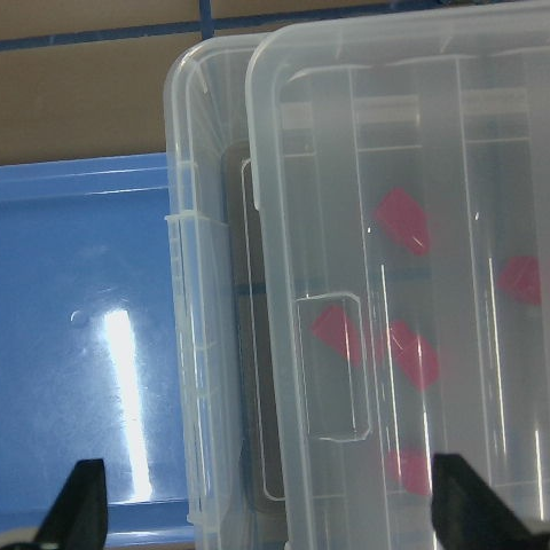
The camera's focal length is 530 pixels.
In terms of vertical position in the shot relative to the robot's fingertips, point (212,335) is further up.
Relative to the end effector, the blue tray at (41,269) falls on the left.
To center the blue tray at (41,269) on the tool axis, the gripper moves 7.0 inches to the left and 1.2 inches up.
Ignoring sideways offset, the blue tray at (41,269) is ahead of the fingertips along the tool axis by 12.8 inches.
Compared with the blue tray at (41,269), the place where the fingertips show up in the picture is lower.
